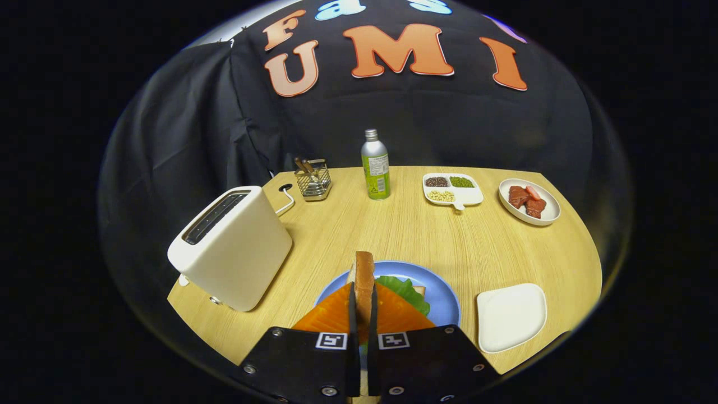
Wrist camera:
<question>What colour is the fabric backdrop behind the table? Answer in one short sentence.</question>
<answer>The fabric backdrop is black.</answer>
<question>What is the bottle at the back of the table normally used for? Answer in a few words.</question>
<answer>Holding a drink</answer>
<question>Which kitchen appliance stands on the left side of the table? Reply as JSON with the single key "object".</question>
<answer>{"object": "toaster"}</answer>
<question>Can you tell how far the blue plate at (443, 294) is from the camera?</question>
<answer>Somewhere near 224 mm.</answer>
